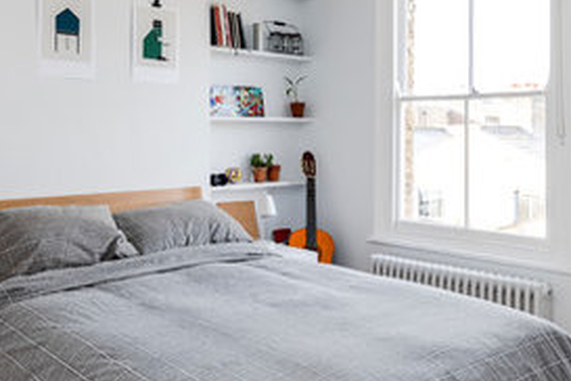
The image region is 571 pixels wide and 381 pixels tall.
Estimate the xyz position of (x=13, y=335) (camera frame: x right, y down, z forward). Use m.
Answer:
(-0.97, 0.51, 2.24)

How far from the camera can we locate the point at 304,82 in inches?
186

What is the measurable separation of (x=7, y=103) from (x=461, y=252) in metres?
2.68

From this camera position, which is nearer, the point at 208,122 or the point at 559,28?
the point at 559,28

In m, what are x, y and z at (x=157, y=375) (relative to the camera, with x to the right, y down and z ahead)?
(-0.35, 0.50, 1.76)

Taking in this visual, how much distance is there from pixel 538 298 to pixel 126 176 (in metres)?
2.33

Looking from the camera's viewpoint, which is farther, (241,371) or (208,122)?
(208,122)

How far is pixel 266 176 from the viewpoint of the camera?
14.7 feet

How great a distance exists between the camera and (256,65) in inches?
178

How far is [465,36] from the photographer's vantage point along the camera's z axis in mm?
3902

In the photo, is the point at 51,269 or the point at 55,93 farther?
the point at 55,93

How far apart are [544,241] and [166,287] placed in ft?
6.93

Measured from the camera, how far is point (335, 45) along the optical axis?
450cm

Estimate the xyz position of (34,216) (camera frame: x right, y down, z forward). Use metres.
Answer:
(-1.16, 0.12, 2.89)

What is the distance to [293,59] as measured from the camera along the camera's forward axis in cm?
459

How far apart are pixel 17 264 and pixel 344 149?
246 cm

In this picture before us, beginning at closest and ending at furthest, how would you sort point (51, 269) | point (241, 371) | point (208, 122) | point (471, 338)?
point (241, 371) < point (471, 338) < point (51, 269) < point (208, 122)

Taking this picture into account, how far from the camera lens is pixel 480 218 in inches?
153

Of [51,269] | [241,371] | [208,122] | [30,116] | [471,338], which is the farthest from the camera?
[208,122]

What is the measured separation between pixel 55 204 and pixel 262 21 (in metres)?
2.00

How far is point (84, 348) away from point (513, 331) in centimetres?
139

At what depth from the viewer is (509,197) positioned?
372 cm

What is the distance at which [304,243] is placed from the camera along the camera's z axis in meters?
4.36
